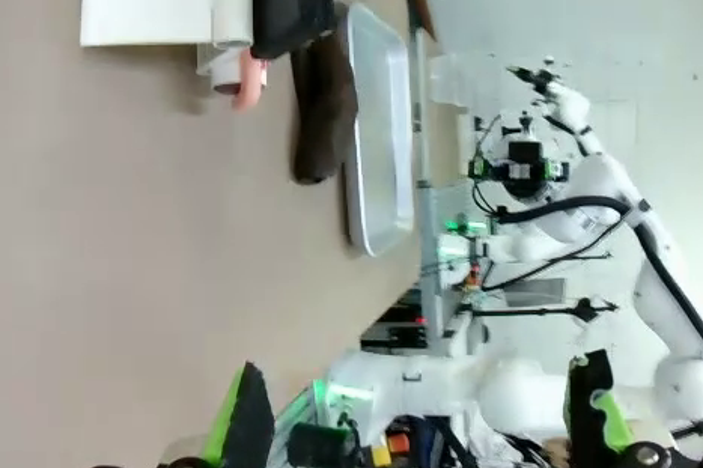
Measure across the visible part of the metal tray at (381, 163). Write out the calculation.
Actual size ≈ 35.4 cm
Edges: (372, 13), (383, 253)
Size in the image = √((383 - 372)² + (253 - 13)²) = 240 px
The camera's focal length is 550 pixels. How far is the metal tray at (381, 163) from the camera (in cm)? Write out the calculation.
Distance = focal length · actual size / size in the image = 550 · 35.4 / 240 = 81.1 cm
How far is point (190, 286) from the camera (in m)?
0.401
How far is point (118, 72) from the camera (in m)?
0.334
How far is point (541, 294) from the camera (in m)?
3.144
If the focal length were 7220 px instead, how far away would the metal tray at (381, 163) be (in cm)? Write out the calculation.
Distance = focal length · actual size / size in the image = 7220 · 35.4 / 240 = 1065.0 cm
